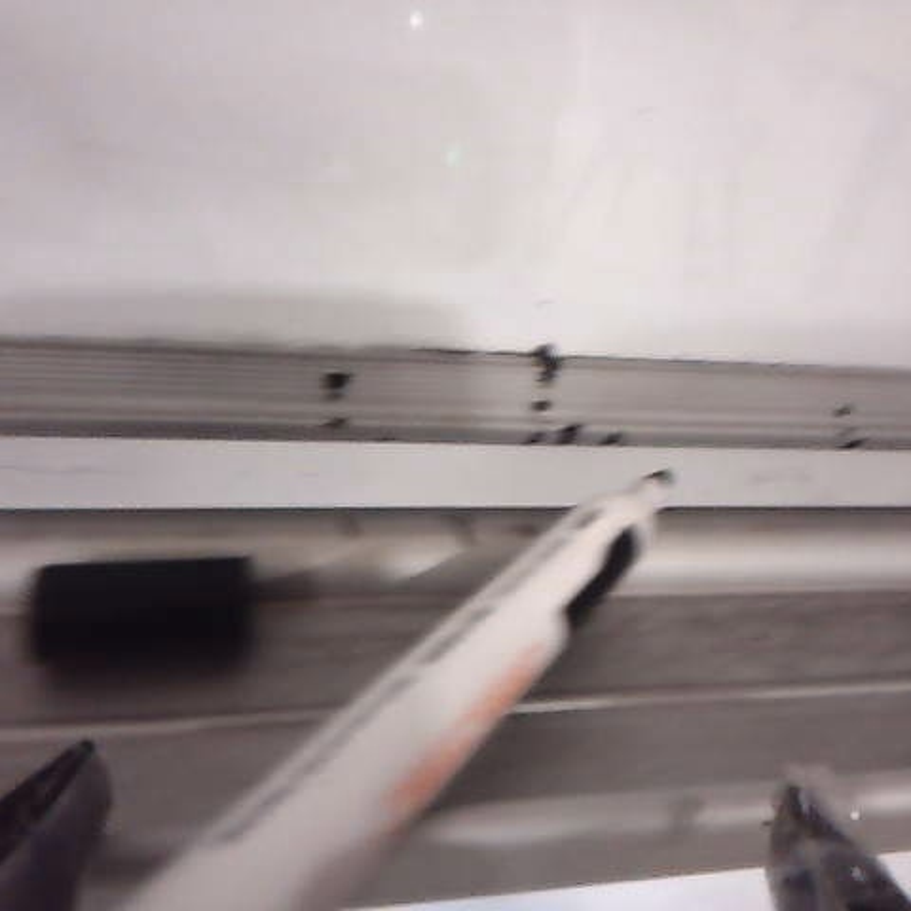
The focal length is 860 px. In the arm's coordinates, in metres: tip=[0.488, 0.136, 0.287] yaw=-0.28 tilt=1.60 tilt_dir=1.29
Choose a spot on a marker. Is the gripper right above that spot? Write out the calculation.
Marker: pixel (507, 636)
Where the gripper would land: (435, 906)
Error right in the picture: about 0.008 m
Error up in the picture: about 0.026 m
Picture right, in the arm's axes = (cos(yaw), sin(yaw)) = (cos(-0.28), sin(-0.28)) = (0.961, -0.276)
Picture up, in the arm's axes = (-sin(yaw), cos(yaw)) = (0.276, 0.961)
Move = error right * picture right + error up * picture up = 0.008 * (0.961, -0.276) + 0.026 * (0.276, 0.961) = (0.015, 0.023) m
Goal = tip + move = (0.488, 0.136) + (0.015, 0.023) = (0.503, 0.159) m
Length of the move = sqrt(0.015^2 + 0.023^2) = 0.027 m
Lined up (within 0.02 m)? 0.027 >= 0.02, so no
